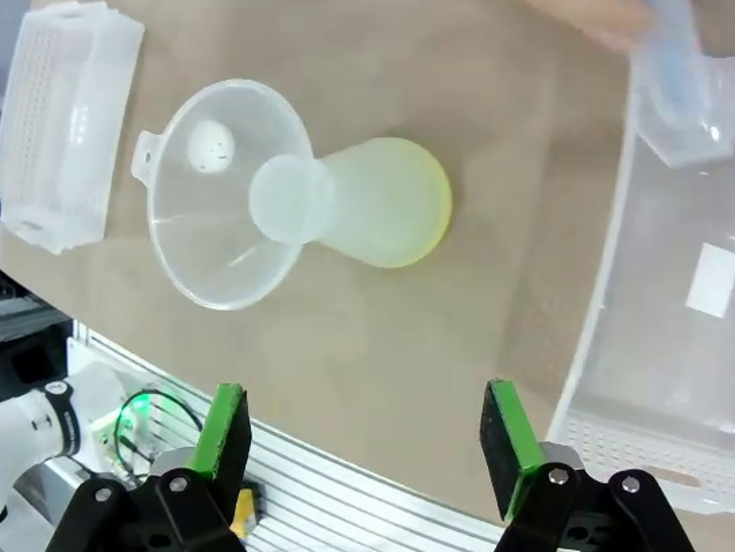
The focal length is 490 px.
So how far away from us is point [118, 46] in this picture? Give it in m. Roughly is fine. 0.45
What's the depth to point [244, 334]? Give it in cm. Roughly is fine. 48
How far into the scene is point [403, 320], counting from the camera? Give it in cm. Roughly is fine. 41
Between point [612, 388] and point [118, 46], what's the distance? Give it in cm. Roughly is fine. 60
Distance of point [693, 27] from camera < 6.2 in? nope
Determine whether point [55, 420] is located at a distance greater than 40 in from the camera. nope
